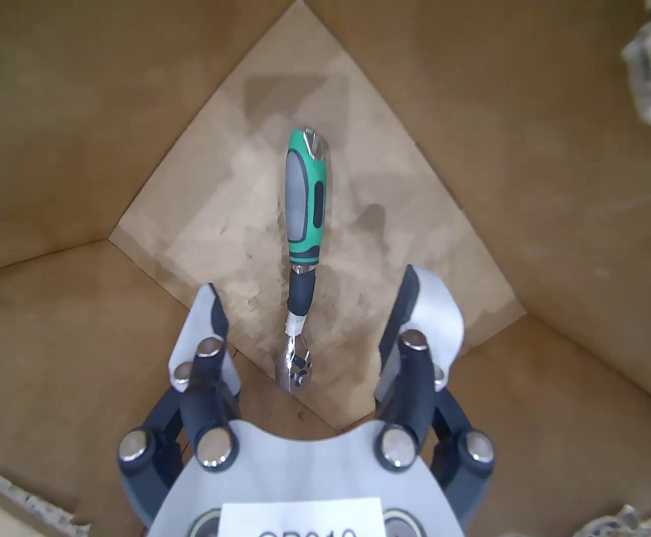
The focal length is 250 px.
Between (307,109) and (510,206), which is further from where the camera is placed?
(307,109)

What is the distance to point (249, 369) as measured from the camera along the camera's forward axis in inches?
8.70

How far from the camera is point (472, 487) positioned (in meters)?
0.063

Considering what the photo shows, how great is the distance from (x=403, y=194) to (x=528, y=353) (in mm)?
156

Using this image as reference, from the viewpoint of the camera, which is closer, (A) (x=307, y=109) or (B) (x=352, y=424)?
(A) (x=307, y=109)

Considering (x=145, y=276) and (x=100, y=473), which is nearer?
(x=100, y=473)

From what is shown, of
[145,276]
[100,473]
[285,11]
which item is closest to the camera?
[100,473]

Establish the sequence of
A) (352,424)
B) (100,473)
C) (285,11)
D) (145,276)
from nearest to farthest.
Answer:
(100,473) < (285,11) < (145,276) < (352,424)

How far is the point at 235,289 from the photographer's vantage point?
0.207m

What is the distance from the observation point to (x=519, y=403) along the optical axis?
0.161 meters

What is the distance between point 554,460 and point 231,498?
17.9cm

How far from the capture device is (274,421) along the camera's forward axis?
20.3 cm

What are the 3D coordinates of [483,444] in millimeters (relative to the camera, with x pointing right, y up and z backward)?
(52, -54, -71)

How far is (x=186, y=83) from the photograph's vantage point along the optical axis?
5.11 inches

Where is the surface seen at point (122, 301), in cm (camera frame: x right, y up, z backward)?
(-13.6, -2.3, -17.2)

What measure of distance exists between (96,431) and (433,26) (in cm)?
22.5

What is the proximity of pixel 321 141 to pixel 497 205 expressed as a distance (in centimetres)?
10.9

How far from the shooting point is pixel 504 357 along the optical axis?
0.193m

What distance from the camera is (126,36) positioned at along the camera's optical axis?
0.084 meters

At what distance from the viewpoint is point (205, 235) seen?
192 millimetres

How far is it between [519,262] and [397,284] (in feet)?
0.274

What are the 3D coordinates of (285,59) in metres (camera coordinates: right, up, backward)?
(-0.019, 0.134, -0.150)

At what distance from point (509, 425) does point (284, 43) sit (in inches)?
11.41
